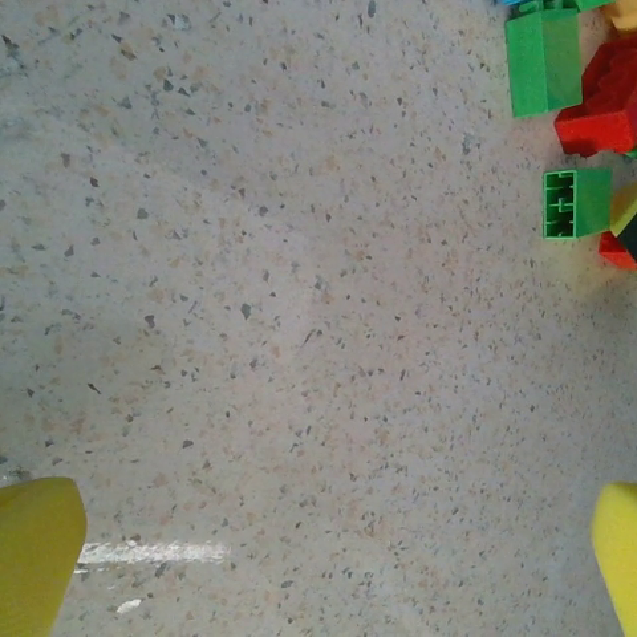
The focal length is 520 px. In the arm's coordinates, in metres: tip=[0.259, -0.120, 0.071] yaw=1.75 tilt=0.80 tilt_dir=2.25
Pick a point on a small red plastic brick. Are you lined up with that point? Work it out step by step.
Small red plastic brick: pixel (625, 76)
Going straight down, the gripper lands at: (183, 423)
Error right in the picture ~ 0.204 m
Error up in the picture ~ 0.127 m
Picture right, in the arm's axes = (cos(yaw), sin(yaw)) = (cos(1.75), sin(1.75)) = (-0.178, 0.984)
Picture up, in the arm's axes = (-sin(yaw), cos(yaw)) = (-0.984, -0.178)
Move = error right * picture right + error up * picture up = 0.204 * (-0.178, 0.984) + 0.127 * (-0.984, -0.178) = (-0.161, 0.178) m
Goal = tip + move = (0.259, -0.120) + (-0.161, 0.178) = (0.098, 0.058) m
Length of the move = sqrt((-0.161)**2 + 0.178**2) = 0.240 m
Lined up (within 0.02 m)? 0.240 >= 0.02, so no
